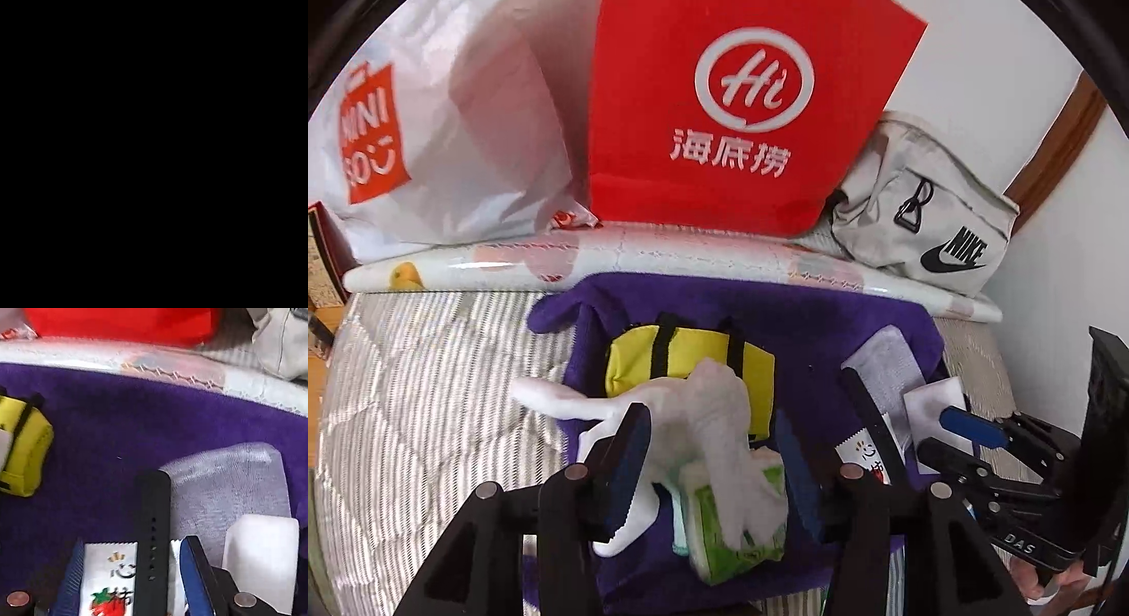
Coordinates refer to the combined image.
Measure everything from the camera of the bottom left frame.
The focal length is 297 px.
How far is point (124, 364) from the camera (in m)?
0.232
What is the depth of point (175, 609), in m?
0.157
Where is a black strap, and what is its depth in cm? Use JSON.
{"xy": [150, 564], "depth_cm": 17.2}
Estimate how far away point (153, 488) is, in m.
0.202
